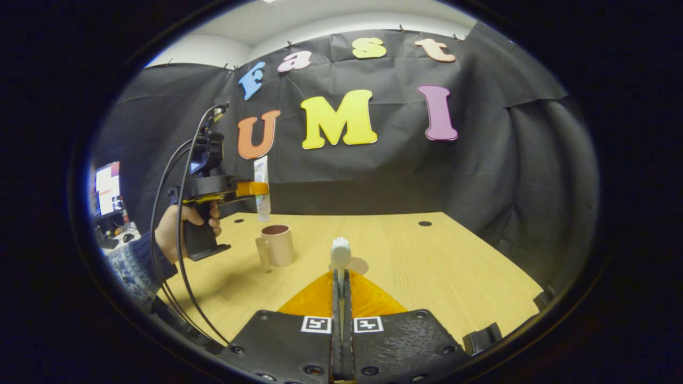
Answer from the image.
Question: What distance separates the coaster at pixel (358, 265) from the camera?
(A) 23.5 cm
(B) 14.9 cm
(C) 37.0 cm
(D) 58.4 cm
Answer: C

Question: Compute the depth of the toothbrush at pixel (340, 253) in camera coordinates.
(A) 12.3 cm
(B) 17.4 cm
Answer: A

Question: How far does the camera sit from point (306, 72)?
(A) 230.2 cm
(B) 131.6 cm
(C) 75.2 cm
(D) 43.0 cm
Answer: C

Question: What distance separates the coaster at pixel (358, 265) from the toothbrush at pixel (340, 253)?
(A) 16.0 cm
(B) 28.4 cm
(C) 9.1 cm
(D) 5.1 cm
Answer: B

